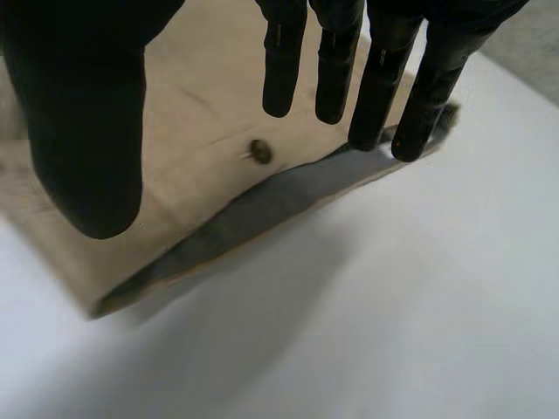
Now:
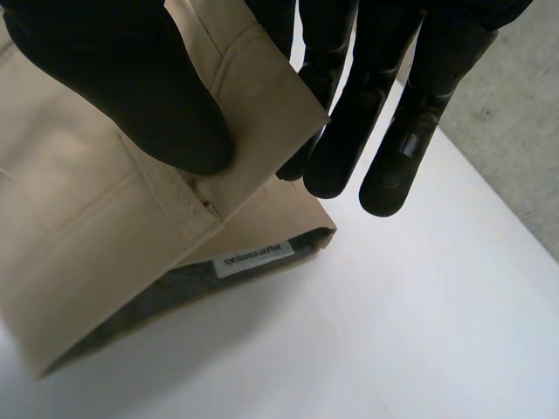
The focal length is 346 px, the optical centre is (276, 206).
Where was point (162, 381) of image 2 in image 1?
[351, 355]
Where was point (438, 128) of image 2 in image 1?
[507, 73]
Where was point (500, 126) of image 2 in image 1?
out of view
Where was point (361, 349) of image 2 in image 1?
[517, 303]
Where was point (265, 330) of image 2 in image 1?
[424, 296]
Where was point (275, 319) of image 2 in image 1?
[429, 284]
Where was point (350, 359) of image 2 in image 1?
[511, 314]
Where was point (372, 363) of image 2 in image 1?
[533, 316]
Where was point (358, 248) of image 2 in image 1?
[478, 204]
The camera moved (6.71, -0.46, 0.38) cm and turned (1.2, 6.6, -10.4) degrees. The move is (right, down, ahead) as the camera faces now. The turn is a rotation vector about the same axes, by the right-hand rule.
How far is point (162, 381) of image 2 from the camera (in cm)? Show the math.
Same point in image 1: (351, 355)
Lens distortion: small
Without the rotation = (351, 355) rotated by (-1.2, -6.6, 10.4) degrees = (282, 369)
Disparity in x = 282 − 162 = 120 px
Pixels from centre = 282 − 276 = 6 px
Depth = (focal length × move right − pixels from centre × move ahead) / disparity = (346 × 6.71 − 6 × 0.38) / 120 = (2321.66 − 2.28) / 120 = 2319.38 / 120 = 19.3 cm
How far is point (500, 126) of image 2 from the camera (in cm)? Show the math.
Same point in image 1: out of view, so can't triangulate
Depth by eye ≈ 61.2 cm
